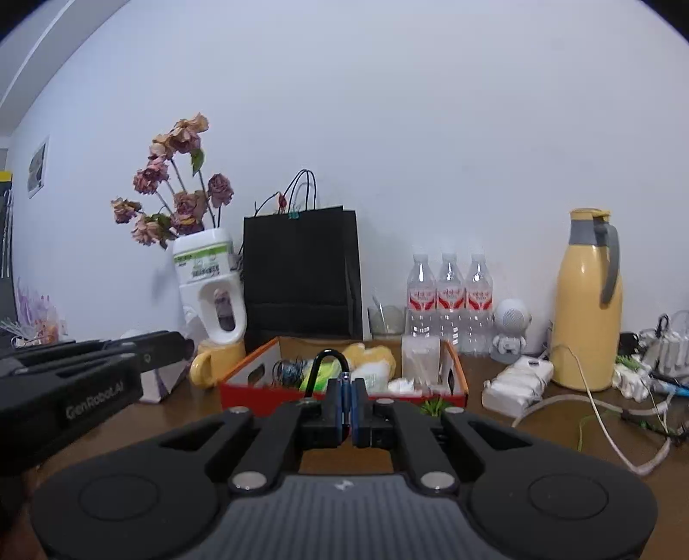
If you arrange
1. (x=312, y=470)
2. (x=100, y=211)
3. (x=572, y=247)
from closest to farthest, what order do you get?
(x=312, y=470) → (x=572, y=247) → (x=100, y=211)

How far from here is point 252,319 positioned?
28.12 inches

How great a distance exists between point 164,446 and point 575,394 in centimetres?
57.8

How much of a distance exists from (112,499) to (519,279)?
29.38 inches

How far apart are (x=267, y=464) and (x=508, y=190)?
72.4 centimetres

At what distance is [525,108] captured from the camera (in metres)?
0.54

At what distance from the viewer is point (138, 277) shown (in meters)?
0.96

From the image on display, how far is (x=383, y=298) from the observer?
737 mm

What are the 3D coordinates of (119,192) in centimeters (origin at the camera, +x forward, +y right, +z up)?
(91.4, -84.1, 43.7)

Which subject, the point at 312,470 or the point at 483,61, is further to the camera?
the point at 483,61

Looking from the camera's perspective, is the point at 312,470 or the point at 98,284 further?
the point at 98,284

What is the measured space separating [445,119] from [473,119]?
0.06 metres

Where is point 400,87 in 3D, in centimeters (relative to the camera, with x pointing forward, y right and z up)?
(61.2, 12.8, 52.2)

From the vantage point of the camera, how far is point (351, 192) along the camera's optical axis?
70.3cm

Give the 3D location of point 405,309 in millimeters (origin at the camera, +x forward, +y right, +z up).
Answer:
(711, 135, 3)

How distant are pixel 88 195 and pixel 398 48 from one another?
130.8 cm

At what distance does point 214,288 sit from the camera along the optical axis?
0.54m

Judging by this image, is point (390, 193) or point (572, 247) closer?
point (572, 247)

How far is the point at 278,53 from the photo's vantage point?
661mm

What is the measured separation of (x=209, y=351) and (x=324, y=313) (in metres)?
0.25

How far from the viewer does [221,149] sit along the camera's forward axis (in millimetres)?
766

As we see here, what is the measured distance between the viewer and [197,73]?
2.409ft

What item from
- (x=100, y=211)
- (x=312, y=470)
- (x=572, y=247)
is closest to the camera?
(x=312, y=470)
